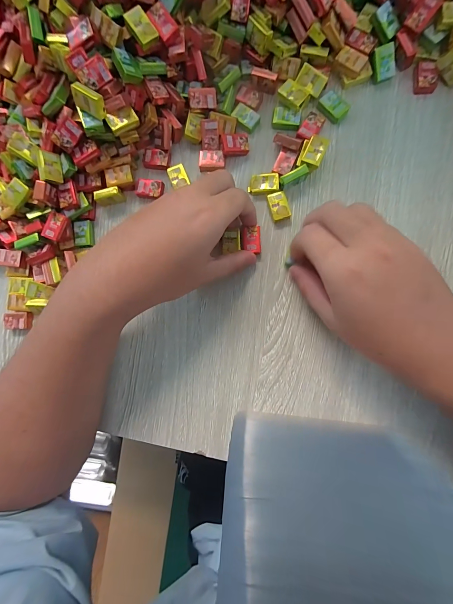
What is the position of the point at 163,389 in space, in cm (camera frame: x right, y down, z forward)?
(-6.1, 8.6, 26.1)

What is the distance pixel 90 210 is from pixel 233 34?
210mm

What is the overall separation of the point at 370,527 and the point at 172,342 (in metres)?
0.210

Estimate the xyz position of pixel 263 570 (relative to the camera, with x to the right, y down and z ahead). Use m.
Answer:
(0.029, 0.205, 0.204)

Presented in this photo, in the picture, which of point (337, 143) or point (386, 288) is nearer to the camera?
point (386, 288)

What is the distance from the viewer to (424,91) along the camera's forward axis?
24.4cm

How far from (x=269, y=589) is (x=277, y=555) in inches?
0.77

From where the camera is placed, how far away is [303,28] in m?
0.234

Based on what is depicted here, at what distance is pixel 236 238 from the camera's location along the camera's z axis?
25.1 cm

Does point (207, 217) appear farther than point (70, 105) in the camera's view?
No

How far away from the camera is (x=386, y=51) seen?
0.237 metres

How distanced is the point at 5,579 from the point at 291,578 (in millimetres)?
202

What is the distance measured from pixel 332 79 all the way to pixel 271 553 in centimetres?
41.9

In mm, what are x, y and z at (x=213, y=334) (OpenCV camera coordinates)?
(-12, 31, 257)

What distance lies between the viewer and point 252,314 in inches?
9.97

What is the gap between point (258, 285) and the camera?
254 millimetres

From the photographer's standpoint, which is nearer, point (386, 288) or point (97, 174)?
point (386, 288)

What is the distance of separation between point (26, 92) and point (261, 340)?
12.14 inches

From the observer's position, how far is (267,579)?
20.0cm

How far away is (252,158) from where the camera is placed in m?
0.261

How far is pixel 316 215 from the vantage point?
0.201 m
